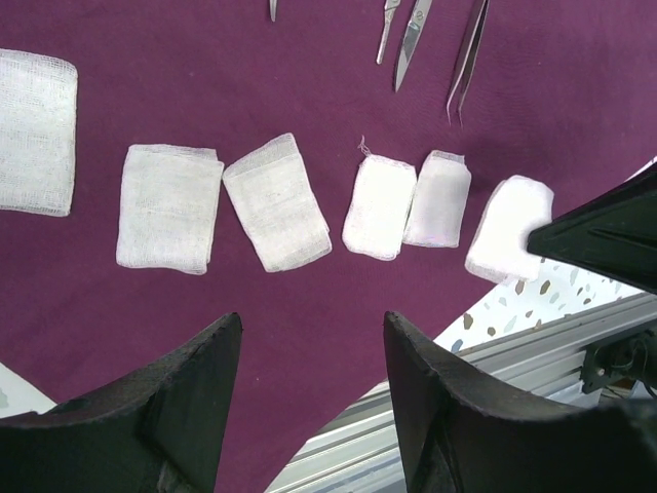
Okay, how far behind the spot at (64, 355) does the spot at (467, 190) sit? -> Roughly 9.4 cm farther from the camera.
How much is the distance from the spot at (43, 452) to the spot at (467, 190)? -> Around 30.0 cm.
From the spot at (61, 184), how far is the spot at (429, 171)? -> Estimated: 21.9 cm.
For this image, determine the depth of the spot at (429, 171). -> Roughly 28.2 cm.
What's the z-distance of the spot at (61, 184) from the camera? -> The camera is 18.7 cm from the spot at (61, 184).
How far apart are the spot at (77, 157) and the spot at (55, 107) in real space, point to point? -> About 2.3 cm, straight-line.
